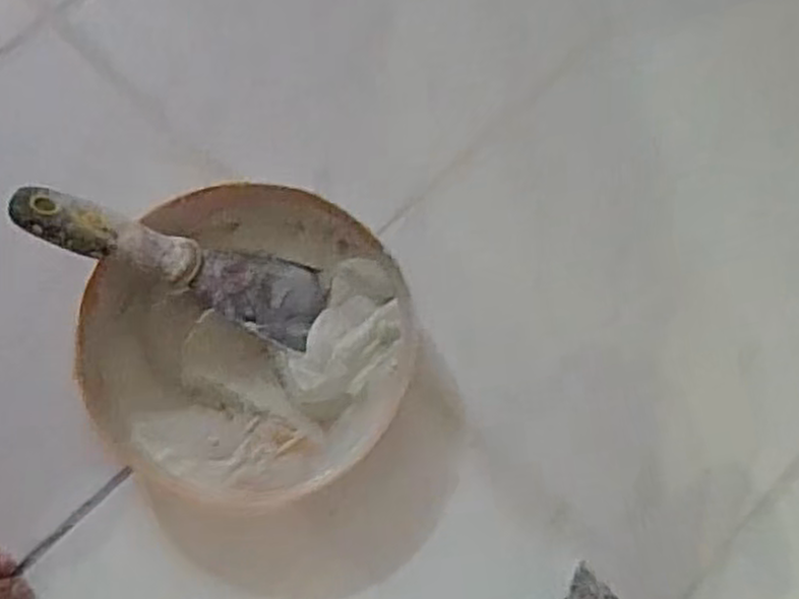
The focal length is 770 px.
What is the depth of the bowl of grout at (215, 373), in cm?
48.8
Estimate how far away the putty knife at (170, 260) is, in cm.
47.6
